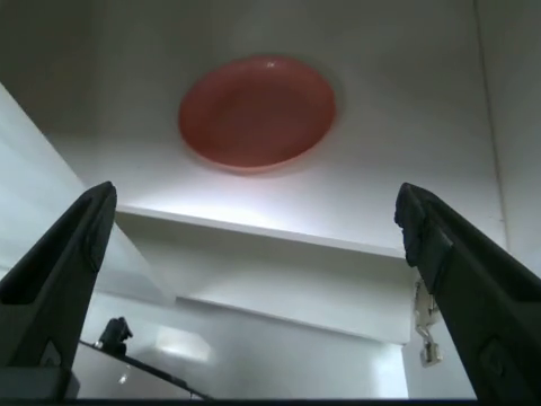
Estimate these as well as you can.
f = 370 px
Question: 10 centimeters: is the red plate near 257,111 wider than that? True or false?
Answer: True

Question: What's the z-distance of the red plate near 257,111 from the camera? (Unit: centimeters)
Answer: About 38.6 centimeters

